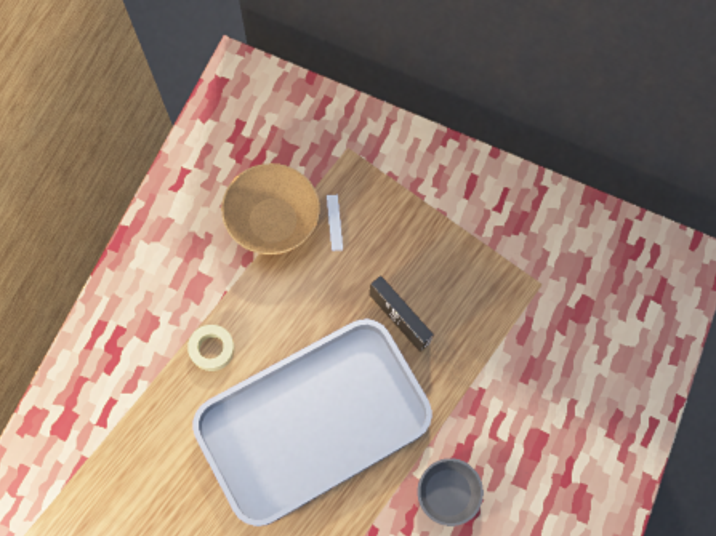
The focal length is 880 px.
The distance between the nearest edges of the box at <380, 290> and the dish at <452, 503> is 0.14 meters.
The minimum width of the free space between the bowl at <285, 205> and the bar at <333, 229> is 0.03 meters.
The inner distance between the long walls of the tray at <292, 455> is 0.15 meters.
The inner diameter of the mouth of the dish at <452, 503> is 0.07 meters.
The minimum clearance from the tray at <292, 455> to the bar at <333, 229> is 0.10 meters.
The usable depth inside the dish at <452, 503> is 0.02 meters.
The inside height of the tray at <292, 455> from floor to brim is 0.03 meters.
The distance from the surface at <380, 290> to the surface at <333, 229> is 0.12 meters.
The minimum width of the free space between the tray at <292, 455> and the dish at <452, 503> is 0.04 meters.
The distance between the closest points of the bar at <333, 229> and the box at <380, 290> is 0.07 meters.
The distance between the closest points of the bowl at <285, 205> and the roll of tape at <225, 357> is 0.10 meters.
